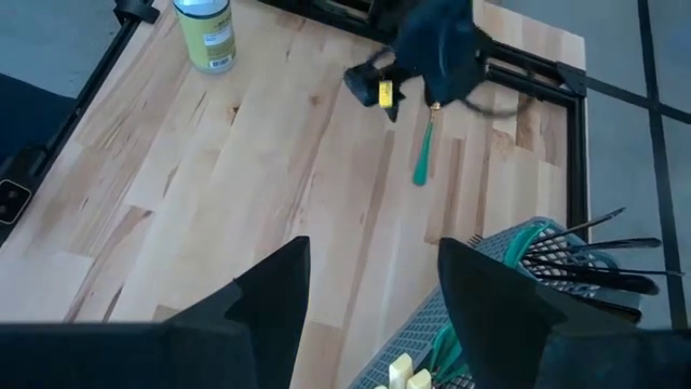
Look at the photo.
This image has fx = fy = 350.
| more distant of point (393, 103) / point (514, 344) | point (393, 103) |
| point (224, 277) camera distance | 43.4 centimetres |
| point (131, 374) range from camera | 3.5 centimetres |
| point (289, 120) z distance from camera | 52.3 centimetres |
